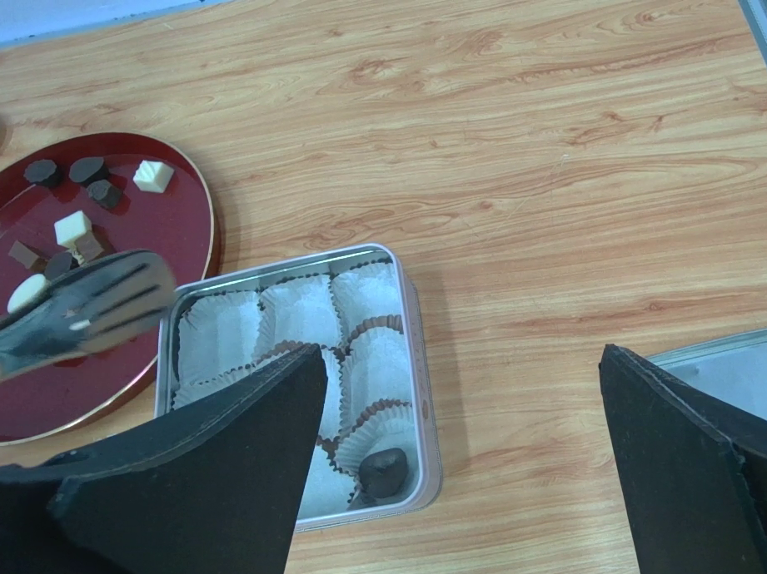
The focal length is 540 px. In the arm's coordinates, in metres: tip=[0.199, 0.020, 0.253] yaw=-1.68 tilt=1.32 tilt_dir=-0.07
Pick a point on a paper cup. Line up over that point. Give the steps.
Paper cup: pixel (369, 430)
Where the gripper would land: (512, 469)
Offset right in the image ≈ -0.095 m
Offset up in the image ≈ 0.024 m
Image right, in the arm's axes = (cos(yaw), sin(yaw)) = (cos(-1.68), sin(-1.68)) = (-0.109, -0.994)
Image up, in the arm's axes = (-sin(yaw), cos(yaw)) = (0.994, -0.109)
Move = offset right × image right + offset up × image up = -0.095 × (-0.109, -0.994) + 0.024 × (0.994, -0.109) = (0.034, 0.092) m
Target = tip + move = (0.199, 0.020) + (0.034, 0.092) = (0.233, 0.112) m
Distance to move = √(0.034² + 0.092²) = 0.098 m
Lined up already (within 0.02 m)? 0.098 ≥ 0.02, so no
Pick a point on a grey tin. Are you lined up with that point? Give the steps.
Grey tin: pixel (379, 372)
Where the gripper would land: (512, 469)
Offset right in the image ≈ -0.091 m
Offset up in the image ≈ 0.065 m
Image right, in the arm's axes = (cos(yaw), sin(yaw)) = (cos(-1.68), sin(-1.68)) = (-0.109, -0.994)
Image up, in the arm's axes = (-sin(yaw), cos(yaw)) = (0.994, -0.109)
Move = offset right × image right + offset up × image up = -0.091 × (-0.109, -0.994) + 0.065 × (0.994, -0.109) = (0.075, 0.083) m
Target = tip + move = (0.199, 0.020) + (0.075, 0.083) = (0.274, 0.103) m
Distance to move = √(0.075² + 0.083²) = 0.112 m
Lined up (within 0.02 m)? 0.112 ≥ 0.02, so no
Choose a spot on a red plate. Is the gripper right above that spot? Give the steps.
Red plate: pixel (180, 230)
Where the gripper would land: (512, 469)
Offset right in the image ≈ -0.295 m
Offset up in the image ≈ 0.213 m
Image right, in the arm's axes = (cos(yaw), sin(yaw)) = (cos(-1.68), sin(-1.68)) = (-0.109, -0.994)
Image up, in the arm's axes = (-sin(yaw), cos(yaw)) = (0.994, -0.109)
Move = offset right × image right + offset up × image up = -0.295 × (-0.109, -0.994) + 0.213 × (0.994, -0.109) = (0.244, 0.270) m
Target = tip + move = (0.199, 0.020) + (0.244, 0.270) = (0.443, 0.290) m
Distance to move = √(0.244² + 0.270²) = 0.364 m
Lined up (within 0.02 m)? 0.364 ≥ 0.02, so no
